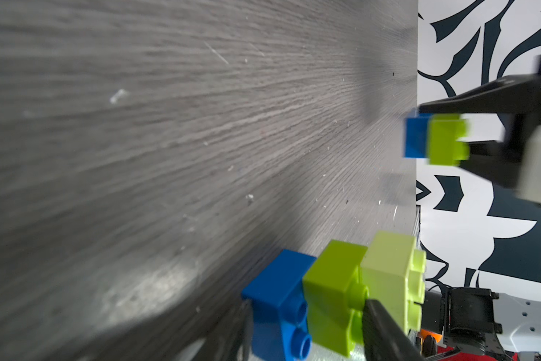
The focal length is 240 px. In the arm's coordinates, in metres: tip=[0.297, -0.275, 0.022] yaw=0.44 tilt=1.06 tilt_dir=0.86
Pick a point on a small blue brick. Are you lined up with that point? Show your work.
Small blue brick: pixel (281, 345)
Going straight down, the gripper lands at: (298, 316)
Gap right in the image ≈ -0.013 m
Gap up in the image ≈ -0.002 m
Image right, in the arm's axes = (cos(yaw), sin(yaw)) = (cos(0.44), sin(0.44)) = (0.905, 0.426)
Image up, in the arm's axes = (-sin(yaw), cos(yaw)) = (-0.426, 0.905)
Move = gap right × image right + gap up × image up = -0.013 × (0.905, 0.426) + (-0.002) × (-0.426, 0.905) = (-0.011, -0.007) m
New position = tip + move = (0.297, -0.275) + (-0.011, -0.007) = (0.286, -0.282) m
Distance to move = √((-0.011)² + (-0.007)²) = 0.013 m
Lined up (within 0.02 m)? 0.013 < 0.02, so yes
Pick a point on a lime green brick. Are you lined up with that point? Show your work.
Lime green brick: pixel (336, 295)
Going straight down, the gripper lands at: (298, 316)
Gap right in the image ≈ -0.001 m
Gap up in the image ≈ 0.014 m
Image right, in the arm's axes = (cos(yaw), sin(yaw)) = (cos(0.44), sin(0.44)) = (0.905, 0.426)
Image up, in the arm's axes = (-sin(yaw), cos(yaw)) = (-0.426, 0.905)
Move = gap right × image right + gap up × image up = -0.001 × (0.905, 0.426) + 0.014 × (-0.426, 0.905) = (-0.007, 0.012) m
New position = tip + move = (0.297, -0.275) + (-0.007, 0.012) = (0.290, -0.263) m
Distance to move = √((-0.007)² + 0.012²) = 0.014 m
Lined up (within 0.02 m)? 0.014 < 0.02, so yes
